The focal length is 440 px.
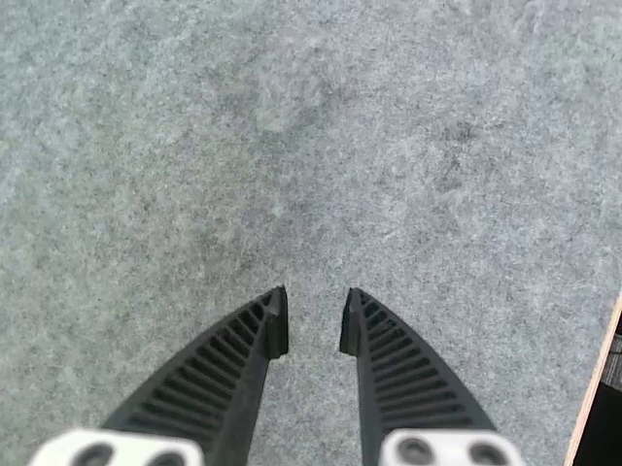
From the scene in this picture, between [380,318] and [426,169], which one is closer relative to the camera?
[380,318]

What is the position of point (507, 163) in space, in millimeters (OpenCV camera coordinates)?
(103, -33, 226)

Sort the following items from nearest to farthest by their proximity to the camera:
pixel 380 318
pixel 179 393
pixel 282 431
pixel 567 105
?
pixel 179 393 < pixel 380 318 < pixel 282 431 < pixel 567 105

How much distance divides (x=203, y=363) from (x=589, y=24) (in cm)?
27.1

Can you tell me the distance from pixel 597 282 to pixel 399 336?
0.151 metres

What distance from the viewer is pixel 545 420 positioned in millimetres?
198

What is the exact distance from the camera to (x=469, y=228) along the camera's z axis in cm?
21.9

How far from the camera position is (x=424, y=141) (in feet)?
0.754

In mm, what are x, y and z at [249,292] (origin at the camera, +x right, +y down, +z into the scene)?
(-28, 31, 213)

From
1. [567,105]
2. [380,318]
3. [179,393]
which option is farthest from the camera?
[567,105]

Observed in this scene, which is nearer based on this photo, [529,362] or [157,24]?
[529,362]

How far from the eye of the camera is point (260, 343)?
11.1 cm

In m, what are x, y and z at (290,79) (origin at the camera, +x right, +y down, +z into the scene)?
(-0.009, -0.081, 0.240)

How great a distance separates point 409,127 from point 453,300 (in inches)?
3.59

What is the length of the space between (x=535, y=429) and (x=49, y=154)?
0.270 meters

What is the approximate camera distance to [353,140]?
23.1 cm

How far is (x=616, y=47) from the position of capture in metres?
0.239

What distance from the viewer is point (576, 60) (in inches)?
9.36

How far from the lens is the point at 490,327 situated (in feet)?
0.681

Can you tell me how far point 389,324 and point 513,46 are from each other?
0.651 ft

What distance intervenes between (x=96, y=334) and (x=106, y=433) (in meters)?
0.149

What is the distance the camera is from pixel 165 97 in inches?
9.37
